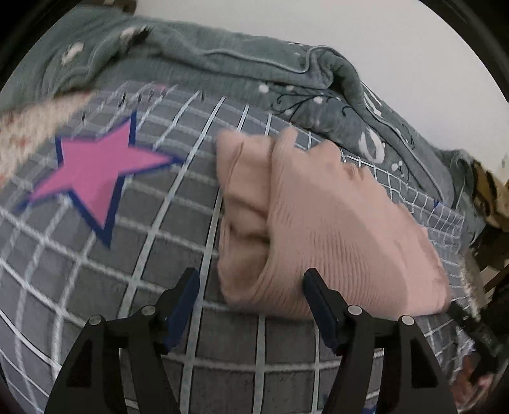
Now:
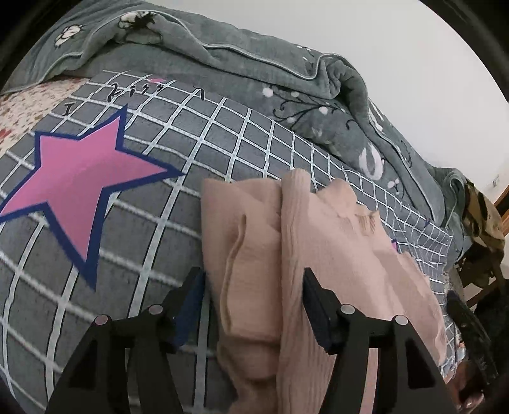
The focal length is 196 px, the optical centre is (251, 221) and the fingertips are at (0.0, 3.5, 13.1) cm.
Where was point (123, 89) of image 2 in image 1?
[131, 96]
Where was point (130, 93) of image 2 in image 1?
[138, 99]
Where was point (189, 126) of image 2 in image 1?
[192, 123]
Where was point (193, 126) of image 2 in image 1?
[196, 123]
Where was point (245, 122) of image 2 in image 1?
[243, 117]
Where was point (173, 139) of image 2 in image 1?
[179, 133]
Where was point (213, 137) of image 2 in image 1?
[214, 131]
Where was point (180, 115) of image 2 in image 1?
[184, 114]
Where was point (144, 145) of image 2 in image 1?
[153, 140]
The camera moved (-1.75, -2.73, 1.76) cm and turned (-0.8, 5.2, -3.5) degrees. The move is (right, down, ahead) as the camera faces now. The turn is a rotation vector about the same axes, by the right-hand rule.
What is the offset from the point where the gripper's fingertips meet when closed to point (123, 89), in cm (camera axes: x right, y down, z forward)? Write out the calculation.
In image 1: (131, 96)
Lens distortion: too large to triangulate
Estimated depth ≈ 16.7 cm
Right of the camera ≈ -16.4 cm
Down from the camera ≈ -17.0 cm
From the fingertips = (right, down, depth) − fingertips = (-16.4, -17.0, 16.7) − (0.0, 3.5, 13.1) = (-16.4, -20.5, 3.6) cm
Would closing now pinch that exact spot? no
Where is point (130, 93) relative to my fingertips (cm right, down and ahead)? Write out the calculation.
In image 1: (138, 99)
Lens distortion: too large to triangulate
Estimated depth ≈ 17.0 cm
Right of the camera ≈ -15.1 cm
Down from the camera ≈ -15.9 cm
From the fingertips = (right, down, depth) − fingertips = (-15.1, -15.9, 17.0) − (0.0, 3.5, 13.1) = (-15.1, -19.4, 3.9) cm
Would closing now pinch that exact spot? no
